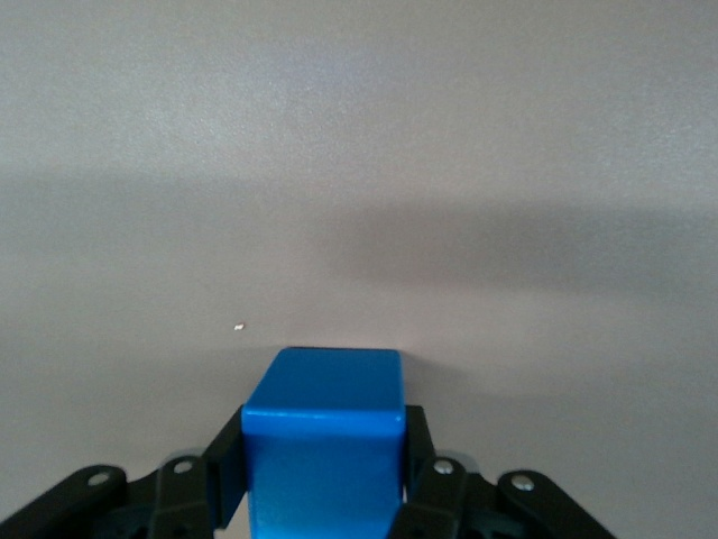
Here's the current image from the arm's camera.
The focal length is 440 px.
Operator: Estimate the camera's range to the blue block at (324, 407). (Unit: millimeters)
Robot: I'd say 132 millimeters.
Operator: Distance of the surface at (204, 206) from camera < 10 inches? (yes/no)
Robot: yes
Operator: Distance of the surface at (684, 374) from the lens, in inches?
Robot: Its depth is about 6.4 inches.
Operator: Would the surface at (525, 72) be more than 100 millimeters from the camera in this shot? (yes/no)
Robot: yes
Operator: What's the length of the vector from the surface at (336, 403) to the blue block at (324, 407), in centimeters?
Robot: The distance is about 0.4 centimeters.
